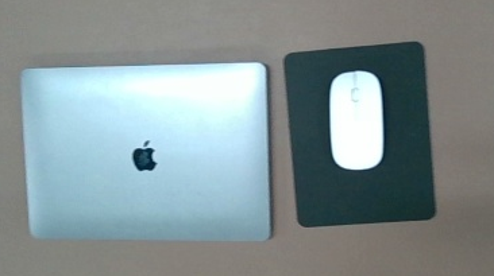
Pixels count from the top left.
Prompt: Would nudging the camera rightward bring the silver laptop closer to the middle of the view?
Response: no

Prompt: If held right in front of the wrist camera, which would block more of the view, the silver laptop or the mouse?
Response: the silver laptop

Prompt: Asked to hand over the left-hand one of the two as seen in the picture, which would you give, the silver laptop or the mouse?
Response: the silver laptop

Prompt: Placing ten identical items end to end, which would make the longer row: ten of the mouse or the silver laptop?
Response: the silver laptop

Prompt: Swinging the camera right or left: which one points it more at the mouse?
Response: right

